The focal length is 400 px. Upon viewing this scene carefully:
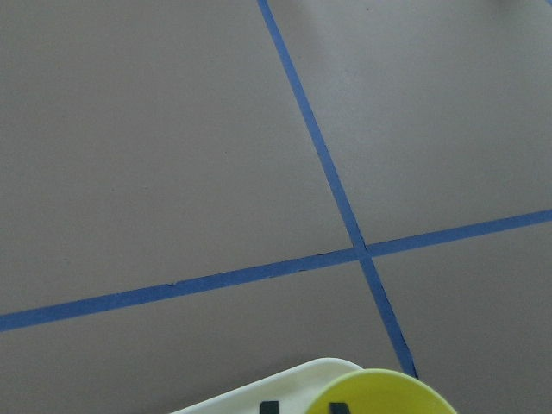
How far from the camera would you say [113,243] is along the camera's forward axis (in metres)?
0.265

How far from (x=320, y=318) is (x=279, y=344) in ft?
0.104

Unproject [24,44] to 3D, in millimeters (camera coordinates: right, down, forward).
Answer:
(-218, -143, 345)

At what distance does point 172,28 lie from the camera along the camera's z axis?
1.265ft

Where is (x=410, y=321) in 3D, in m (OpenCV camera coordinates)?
(0.089, 0.075, 0.267)

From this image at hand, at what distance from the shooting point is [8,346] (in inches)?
8.81

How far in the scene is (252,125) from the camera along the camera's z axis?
33.6cm

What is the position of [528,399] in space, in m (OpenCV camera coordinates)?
(0.159, 0.120, 0.251)

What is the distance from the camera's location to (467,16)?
0.476m

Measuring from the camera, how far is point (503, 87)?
0.414 m

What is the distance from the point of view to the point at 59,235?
0.859 ft

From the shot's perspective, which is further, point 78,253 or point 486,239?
point 486,239

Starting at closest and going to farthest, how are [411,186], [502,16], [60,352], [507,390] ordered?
[60,352], [507,390], [411,186], [502,16]

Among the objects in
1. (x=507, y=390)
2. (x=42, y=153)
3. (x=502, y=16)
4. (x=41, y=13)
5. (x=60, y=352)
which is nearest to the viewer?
(x=60, y=352)

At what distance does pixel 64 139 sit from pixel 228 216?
13.8 cm

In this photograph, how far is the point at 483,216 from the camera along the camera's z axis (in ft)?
1.058

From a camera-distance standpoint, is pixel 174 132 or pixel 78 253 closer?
pixel 78 253

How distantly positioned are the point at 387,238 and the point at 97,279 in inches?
7.94

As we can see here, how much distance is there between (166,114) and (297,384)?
22.8 cm

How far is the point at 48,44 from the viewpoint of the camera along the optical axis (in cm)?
35.0

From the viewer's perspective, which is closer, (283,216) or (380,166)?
(283,216)

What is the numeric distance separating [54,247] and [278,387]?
0.542ft

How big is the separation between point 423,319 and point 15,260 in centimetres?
26.5
